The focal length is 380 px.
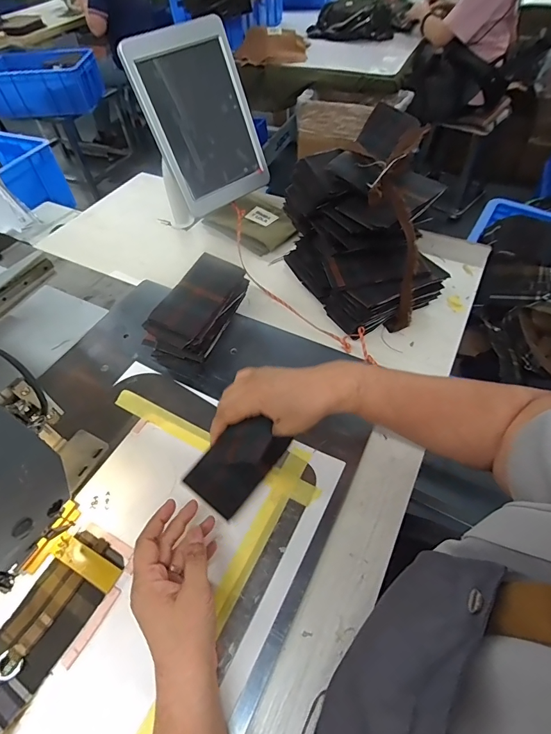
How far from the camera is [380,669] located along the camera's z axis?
0.842 ft

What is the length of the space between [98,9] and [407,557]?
107.88 inches

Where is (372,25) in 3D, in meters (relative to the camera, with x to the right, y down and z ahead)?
(0.409, -1.440, 1.589)

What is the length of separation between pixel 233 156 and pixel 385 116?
229 millimetres

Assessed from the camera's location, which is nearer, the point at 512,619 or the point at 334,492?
the point at 512,619

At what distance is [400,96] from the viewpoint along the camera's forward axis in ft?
4.72

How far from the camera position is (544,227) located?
0.64 meters

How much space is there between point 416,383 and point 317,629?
25.6cm

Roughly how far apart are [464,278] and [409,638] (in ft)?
1.87

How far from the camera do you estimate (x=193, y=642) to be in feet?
0.96

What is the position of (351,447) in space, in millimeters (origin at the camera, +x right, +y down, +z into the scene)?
(92, 98, 459)

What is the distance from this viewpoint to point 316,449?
45.7 centimetres

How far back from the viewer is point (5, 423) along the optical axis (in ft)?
0.80

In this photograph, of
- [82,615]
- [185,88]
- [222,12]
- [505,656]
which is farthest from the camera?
[222,12]

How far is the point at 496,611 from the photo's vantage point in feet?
0.76

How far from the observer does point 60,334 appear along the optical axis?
1.928 feet

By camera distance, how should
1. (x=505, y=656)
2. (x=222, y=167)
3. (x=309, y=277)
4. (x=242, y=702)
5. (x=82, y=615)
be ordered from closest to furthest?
(x=505, y=656)
(x=242, y=702)
(x=82, y=615)
(x=222, y=167)
(x=309, y=277)

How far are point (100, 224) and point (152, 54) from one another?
40.8 centimetres

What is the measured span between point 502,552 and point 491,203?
784 mm

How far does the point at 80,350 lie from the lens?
57.4 centimetres

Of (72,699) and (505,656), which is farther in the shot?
(72,699)

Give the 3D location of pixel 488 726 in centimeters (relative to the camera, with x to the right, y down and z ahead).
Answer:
(11.1, 18.7, 19.6)

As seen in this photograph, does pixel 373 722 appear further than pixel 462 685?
Yes
